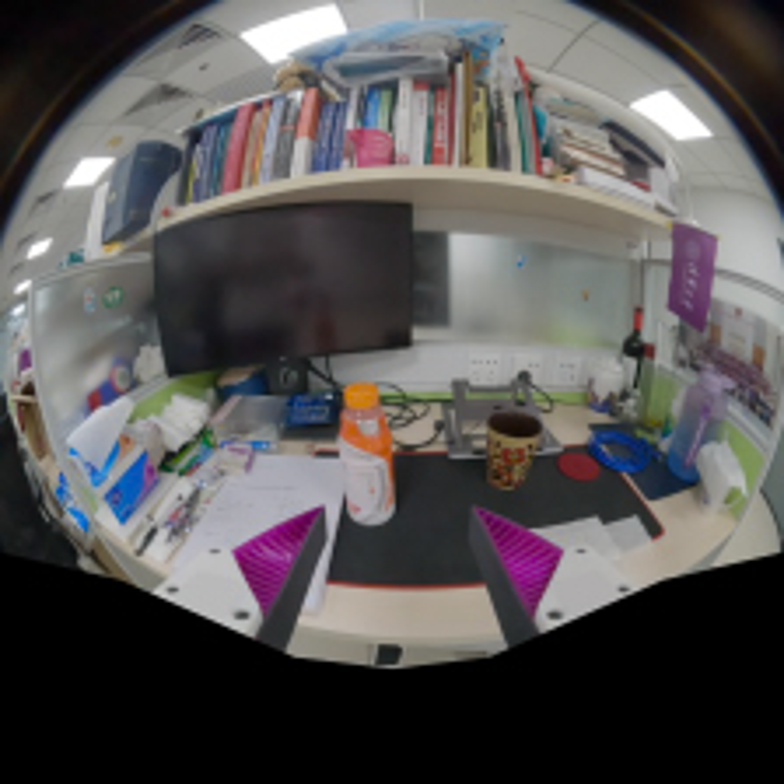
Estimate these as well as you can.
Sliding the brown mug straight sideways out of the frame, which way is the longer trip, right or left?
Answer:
Left.
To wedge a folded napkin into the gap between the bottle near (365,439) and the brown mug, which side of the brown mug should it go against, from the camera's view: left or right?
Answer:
Left.
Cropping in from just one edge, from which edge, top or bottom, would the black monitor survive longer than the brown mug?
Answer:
Bottom.
